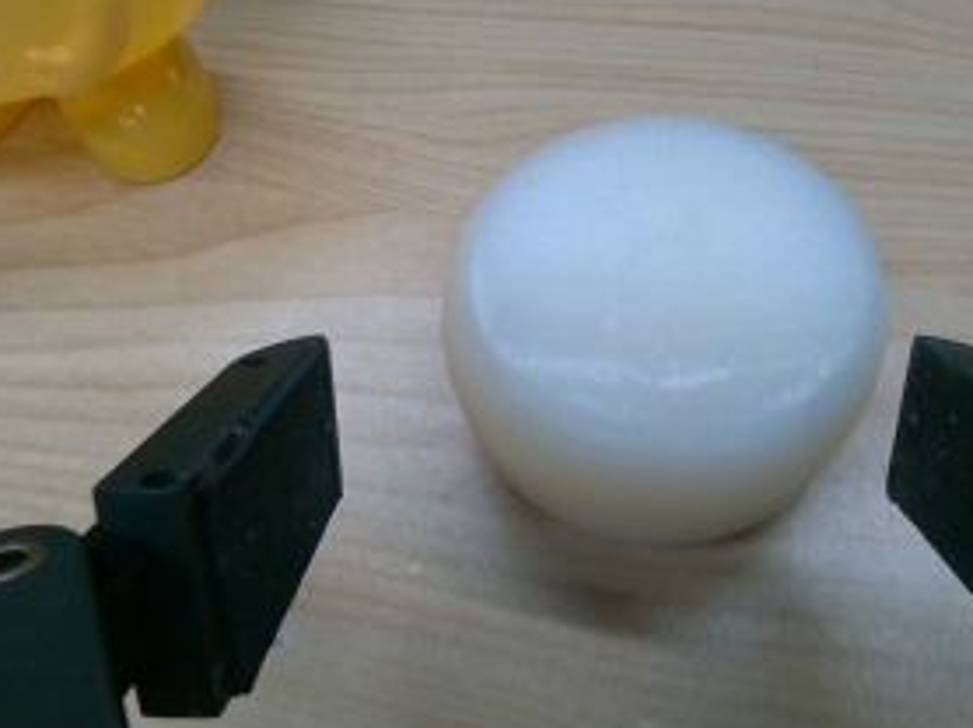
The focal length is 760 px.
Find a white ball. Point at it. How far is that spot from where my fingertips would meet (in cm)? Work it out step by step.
Where the fingertips would meet: pixel (612, 397), depth ≈ 11.2 cm
White ball: pixel (670, 302), depth ≈ 10.5 cm
Ahead = object depth − fingertip depth = 10.5 − 11.2 = -0.7 cm
Right of the fingertips ≈ 0.8 cm
Down from the fingertips ≈ -1.3 cm
Total distance = √(ahead² + right² + down²) = √((-0.7)² + 0.8² + (-1.3)²) = 1.7 cm
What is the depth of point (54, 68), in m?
0.14
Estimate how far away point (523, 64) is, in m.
0.19
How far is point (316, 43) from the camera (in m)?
0.20
